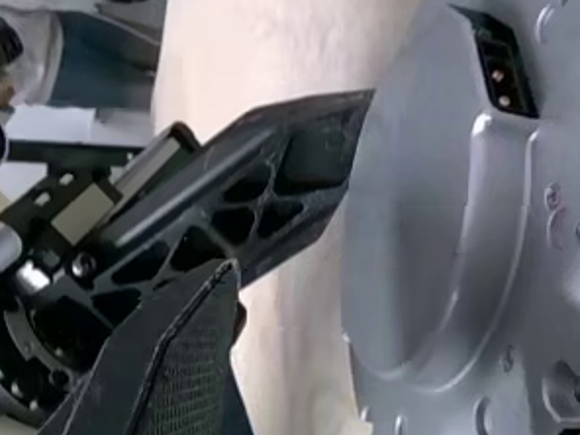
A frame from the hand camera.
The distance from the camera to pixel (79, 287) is 17 centimeters.
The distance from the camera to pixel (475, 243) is 9 centimeters.
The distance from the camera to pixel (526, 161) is 9 centimeters.
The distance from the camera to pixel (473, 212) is 9 centimeters.
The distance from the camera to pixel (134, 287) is 17 centimeters.
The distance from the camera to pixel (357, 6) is 25 centimeters.
